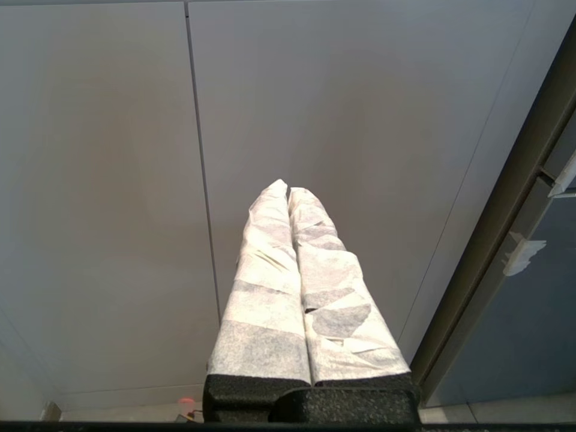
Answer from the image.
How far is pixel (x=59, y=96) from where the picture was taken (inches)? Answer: ~20.0 inches
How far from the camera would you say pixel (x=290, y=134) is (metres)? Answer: ~0.625 metres
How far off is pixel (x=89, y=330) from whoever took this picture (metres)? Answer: ~0.850 metres
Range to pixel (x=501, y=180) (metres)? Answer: ~0.797 metres
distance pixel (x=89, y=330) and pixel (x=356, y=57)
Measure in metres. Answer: ~0.784 metres
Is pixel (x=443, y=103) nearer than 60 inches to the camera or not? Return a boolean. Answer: true
